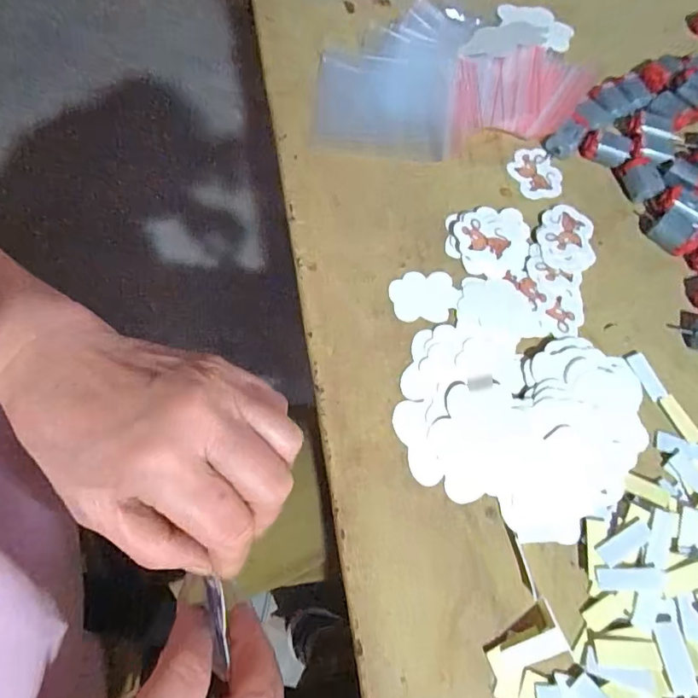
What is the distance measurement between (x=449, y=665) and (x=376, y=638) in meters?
0.036

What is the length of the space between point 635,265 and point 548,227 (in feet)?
0.206

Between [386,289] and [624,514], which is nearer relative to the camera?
[624,514]

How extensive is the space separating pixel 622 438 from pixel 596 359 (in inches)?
1.84

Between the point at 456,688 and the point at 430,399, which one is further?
the point at 430,399

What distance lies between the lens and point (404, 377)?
0.286 meters

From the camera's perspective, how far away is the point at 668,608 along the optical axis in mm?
235

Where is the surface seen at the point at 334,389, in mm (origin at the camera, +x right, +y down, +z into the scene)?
(-9, 23, 282)

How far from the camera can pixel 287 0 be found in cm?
39.9

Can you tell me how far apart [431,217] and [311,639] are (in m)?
0.658

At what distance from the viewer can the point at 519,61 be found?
1.187ft

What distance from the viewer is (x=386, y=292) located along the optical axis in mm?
305

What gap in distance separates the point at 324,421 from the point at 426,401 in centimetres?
5.9

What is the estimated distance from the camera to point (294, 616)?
0.760 metres

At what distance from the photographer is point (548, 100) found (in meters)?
0.347

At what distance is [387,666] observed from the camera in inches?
9.19

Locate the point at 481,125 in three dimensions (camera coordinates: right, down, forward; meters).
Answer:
(0.096, -0.161, 0.354)

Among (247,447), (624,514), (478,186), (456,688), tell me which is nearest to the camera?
(247,447)

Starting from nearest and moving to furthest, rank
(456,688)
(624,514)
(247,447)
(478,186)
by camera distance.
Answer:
(247,447)
(456,688)
(624,514)
(478,186)

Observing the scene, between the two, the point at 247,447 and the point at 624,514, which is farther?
the point at 624,514

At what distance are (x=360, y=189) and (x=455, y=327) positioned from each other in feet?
0.373

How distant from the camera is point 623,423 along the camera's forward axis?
0.269m

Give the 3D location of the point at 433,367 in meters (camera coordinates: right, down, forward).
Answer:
(0.049, 0.011, 0.288)
